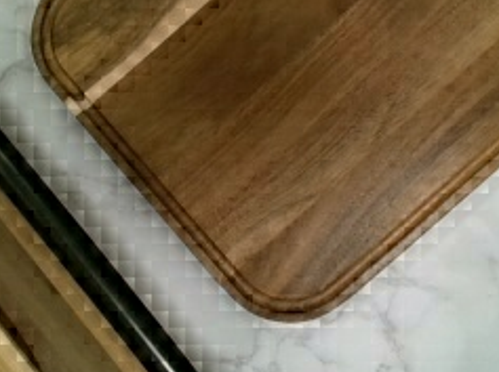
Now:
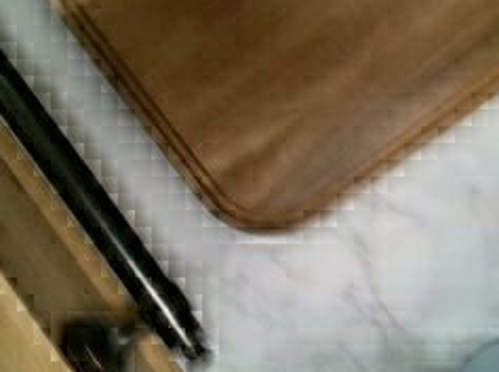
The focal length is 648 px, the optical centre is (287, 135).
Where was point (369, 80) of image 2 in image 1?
[377, 161]
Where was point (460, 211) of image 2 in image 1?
[479, 281]
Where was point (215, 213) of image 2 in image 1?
[240, 303]
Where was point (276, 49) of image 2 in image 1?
[287, 139]
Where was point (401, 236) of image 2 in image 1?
[424, 311]
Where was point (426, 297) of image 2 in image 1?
[455, 371]
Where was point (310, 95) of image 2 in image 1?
[322, 180]
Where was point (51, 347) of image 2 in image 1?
out of view
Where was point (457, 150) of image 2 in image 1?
[470, 221]
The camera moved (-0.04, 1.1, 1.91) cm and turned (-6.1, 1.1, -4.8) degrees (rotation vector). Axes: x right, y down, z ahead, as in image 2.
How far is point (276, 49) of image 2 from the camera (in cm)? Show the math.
Match in image 1: (287, 139)
Lens distortion: small
Without the rotation = (287, 139) rotated by (6.1, -1.1, 4.8) degrees = (277, 69)
Disparity in y = 69 - 49 = 20 px
Pixels from centre = 69 - 135 = -66 px
Depth = (focal length * move down - pixels from centre * move ahead) / disparity = (648 * 1.1 - (-66) * 1.91) / 20 = (712.8 - (-126.06)) / 20 = 838.86 / 20 = 41.9 cm
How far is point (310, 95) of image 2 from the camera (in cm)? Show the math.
Match in image 1: (322, 180)
Lens distortion: small
Without the rotation = (322, 180) rotated by (6.1, -1.1, 4.8) degrees = (308, 113)
Disparity in y = 113 - 95 = 18 px
Pixels from centre = 113 - 135 = -22 px
Depth = (focal length * move down - pixels from centre * move ahead) / disparity = (648 * 1.1 - (-22) * 1.91) / 18 = (712.8 - (-42.02)) / 18 = 754.82 / 18 = 41.9 cm
